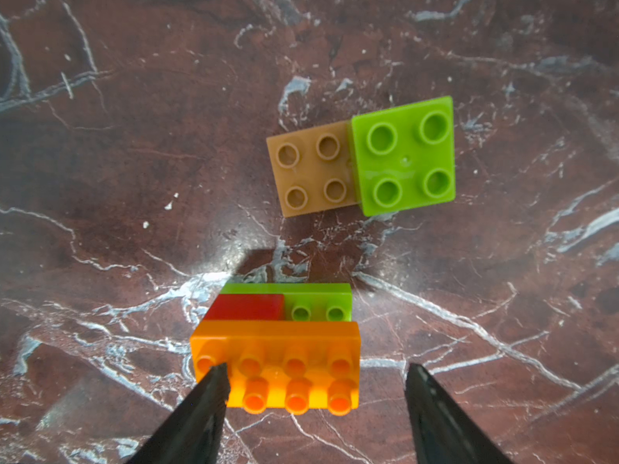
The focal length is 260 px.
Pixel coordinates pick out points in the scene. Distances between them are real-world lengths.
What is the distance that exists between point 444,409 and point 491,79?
11.3 centimetres

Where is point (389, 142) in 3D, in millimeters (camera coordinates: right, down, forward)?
(26, -27, 83)

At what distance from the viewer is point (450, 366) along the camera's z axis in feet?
0.478

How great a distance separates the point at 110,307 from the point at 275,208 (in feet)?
0.342

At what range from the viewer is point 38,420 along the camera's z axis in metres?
0.171

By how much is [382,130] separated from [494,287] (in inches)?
4.01

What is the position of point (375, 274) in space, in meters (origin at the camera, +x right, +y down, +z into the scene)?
(0.033, 0.020, 0.131)

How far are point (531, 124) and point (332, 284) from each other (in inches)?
4.24

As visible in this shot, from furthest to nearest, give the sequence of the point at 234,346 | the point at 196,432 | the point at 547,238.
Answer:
the point at 547,238 → the point at 234,346 → the point at 196,432

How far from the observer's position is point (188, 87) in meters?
0.110

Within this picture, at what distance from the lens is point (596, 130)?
0.107 m

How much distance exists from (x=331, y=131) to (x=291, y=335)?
74mm

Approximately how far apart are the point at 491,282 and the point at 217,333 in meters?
0.130

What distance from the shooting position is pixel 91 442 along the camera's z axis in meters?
0.175

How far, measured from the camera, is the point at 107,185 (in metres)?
0.124

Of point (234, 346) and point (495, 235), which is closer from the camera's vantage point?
point (234, 346)

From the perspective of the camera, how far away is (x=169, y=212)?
0.414 ft

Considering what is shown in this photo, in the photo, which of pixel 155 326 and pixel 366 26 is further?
pixel 155 326

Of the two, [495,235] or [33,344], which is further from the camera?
[33,344]

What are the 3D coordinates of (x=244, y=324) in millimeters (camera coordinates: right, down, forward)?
(-26, 34, 106)

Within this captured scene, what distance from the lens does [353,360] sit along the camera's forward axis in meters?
0.098

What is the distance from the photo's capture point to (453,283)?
13.1 centimetres

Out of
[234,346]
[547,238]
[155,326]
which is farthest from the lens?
[155,326]
